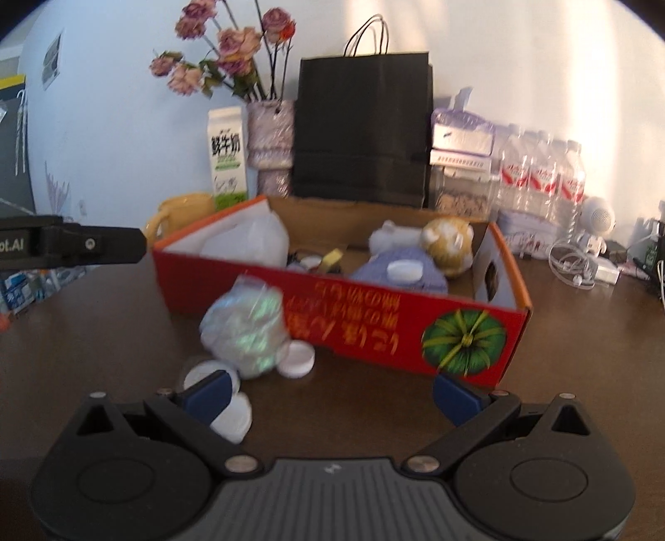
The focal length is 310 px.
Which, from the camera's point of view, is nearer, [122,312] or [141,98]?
[122,312]

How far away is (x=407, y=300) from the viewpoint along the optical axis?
194mm

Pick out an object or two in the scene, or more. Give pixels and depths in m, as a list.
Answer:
- red box [398, 325]: 0.207 m

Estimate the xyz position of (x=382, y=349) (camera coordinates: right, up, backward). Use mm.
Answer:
(35, -36, -222)

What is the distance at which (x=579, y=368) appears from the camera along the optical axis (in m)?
0.22

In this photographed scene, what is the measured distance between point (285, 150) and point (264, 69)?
0.21 metres

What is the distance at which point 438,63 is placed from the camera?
452 millimetres

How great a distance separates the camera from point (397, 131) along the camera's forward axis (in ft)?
1.52

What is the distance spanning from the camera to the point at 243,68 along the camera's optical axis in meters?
0.43

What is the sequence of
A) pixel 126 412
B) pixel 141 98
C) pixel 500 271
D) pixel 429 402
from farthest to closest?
1. pixel 141 98
2. pixel 500 271
3. pixel 429 402
4. pixel 126 412

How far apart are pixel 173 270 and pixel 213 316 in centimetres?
9.6

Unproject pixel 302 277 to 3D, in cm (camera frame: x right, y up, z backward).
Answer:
(-2.1, 1.6, -21.2)

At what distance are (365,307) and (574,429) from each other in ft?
0.51

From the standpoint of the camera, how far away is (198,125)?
2.348 feet

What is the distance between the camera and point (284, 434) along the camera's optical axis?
178mm

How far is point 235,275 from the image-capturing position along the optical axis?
233mm

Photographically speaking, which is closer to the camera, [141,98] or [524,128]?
[524,128]

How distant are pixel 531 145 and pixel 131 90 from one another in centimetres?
121.8
